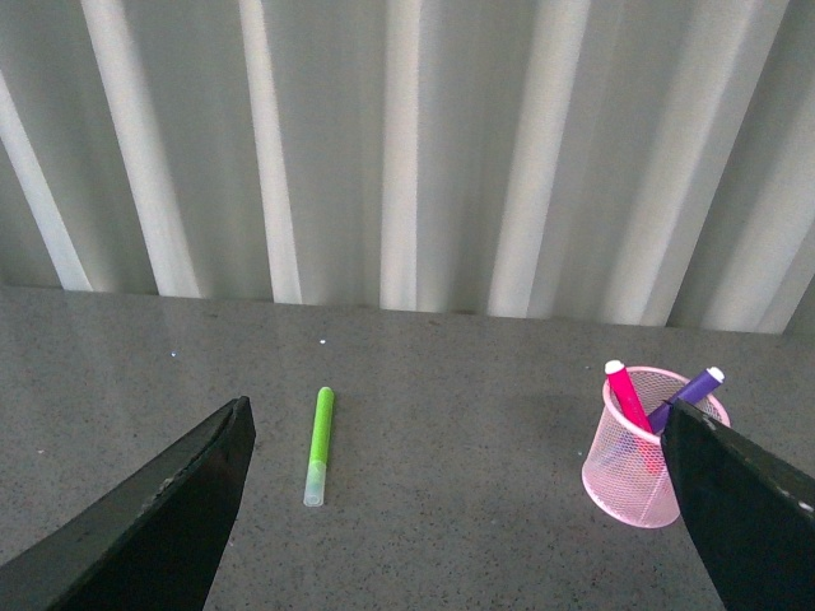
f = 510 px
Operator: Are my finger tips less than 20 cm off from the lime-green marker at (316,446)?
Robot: no
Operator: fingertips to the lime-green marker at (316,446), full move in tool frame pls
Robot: left: 8.9 cm; down: 25.8 cm; forward: 25.3 cm
